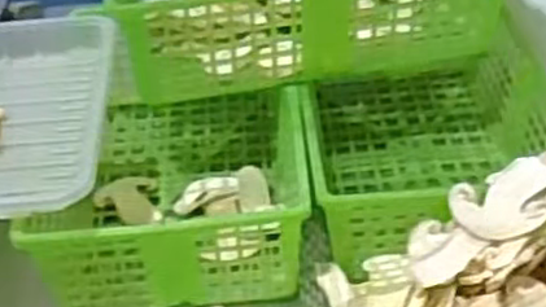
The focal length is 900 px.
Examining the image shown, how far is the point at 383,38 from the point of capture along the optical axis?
78.5cm

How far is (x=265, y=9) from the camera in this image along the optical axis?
745 mm

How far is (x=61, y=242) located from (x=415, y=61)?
0.35m

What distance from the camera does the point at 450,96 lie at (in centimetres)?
94.0

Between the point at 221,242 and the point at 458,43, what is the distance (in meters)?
0.29

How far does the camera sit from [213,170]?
852mm

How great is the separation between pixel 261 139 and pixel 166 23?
200 millimetres

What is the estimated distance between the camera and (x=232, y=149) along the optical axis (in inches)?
34.57

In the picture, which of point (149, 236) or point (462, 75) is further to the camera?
point (462, 75)

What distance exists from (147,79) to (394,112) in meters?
0.29

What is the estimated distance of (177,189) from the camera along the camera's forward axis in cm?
83.3

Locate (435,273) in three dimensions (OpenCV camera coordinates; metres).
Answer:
(0.118, 0.087, 0.643)

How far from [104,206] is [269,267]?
0.19 meters

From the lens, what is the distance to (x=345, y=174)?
84.1cm

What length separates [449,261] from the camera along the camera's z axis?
64.4 cm

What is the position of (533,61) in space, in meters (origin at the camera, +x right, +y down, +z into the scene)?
(0.236, -0.084, 0.799)

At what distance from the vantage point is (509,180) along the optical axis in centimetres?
64.8

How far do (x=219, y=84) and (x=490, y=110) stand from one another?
310 millimetres

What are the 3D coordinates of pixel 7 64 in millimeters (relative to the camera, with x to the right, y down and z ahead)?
(-240, -81, 834)
